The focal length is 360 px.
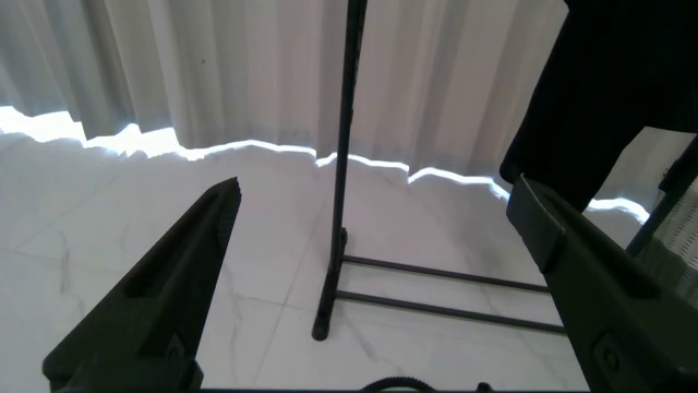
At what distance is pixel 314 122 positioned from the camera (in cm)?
153.6

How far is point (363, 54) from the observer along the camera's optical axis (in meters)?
1.352

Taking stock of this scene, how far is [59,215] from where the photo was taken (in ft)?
3.598

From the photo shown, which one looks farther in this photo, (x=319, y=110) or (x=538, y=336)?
(x=319, y=110)

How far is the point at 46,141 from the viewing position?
4.634 ft

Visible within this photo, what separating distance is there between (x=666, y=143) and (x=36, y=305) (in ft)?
6.979

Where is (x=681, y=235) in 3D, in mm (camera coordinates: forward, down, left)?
(765, 82, -724)

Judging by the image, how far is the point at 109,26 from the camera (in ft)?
4.152

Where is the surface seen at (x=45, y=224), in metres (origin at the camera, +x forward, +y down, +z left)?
(1.061, 0.081, 0.928)

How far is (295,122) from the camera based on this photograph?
5.122ft

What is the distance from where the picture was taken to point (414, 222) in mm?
1291

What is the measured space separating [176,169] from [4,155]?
0.635 metres

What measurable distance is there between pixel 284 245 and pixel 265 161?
0.500 meters

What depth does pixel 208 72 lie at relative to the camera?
1.383 m

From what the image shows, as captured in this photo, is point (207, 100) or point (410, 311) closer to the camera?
point (410, 311)

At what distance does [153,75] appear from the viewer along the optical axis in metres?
1.374

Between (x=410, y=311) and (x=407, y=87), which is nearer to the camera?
(x=410, y=311)

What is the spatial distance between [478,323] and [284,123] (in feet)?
3.627

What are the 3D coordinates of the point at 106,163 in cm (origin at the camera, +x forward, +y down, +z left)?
(134.2, -13.3, 93.3)

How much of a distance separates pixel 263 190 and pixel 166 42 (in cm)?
64.1

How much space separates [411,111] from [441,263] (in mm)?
667
